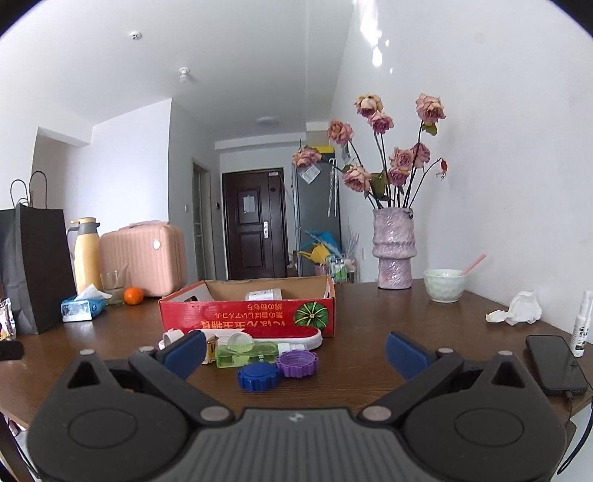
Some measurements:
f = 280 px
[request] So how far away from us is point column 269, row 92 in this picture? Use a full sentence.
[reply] In this image, the depth of point column 269, row 92 is roughly 287.6cm.
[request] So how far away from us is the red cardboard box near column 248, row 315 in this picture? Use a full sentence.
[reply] In this image, the depth of the red cardboard box near column 248, row 315 is roughly 46.0cm.
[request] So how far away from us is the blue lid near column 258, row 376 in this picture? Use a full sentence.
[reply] In this image, the depth of the blue lid near column 258, row 376 is roughly 30.6cm.
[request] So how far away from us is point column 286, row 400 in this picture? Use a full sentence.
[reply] In this image, the depth of point column 286, row 400 is roughly 27.9cm.
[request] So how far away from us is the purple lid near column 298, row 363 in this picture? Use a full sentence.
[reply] In this image, the depth of the purple lid near column 298, row 363 is roughly 32.7cm.
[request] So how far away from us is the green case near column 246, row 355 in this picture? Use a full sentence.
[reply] In this image, the depth of the green case near column 246, row 355 is roughly 35.7cm.
